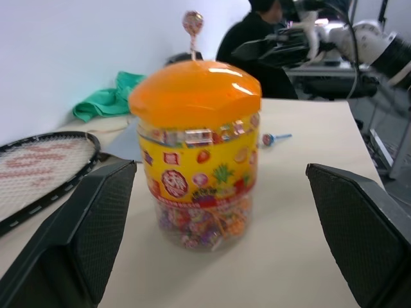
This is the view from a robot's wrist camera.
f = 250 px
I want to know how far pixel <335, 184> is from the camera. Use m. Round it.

0.08

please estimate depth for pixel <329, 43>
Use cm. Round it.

40

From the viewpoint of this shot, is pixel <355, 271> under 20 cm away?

yes

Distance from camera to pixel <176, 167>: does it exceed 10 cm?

yes

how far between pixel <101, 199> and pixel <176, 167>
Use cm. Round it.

18

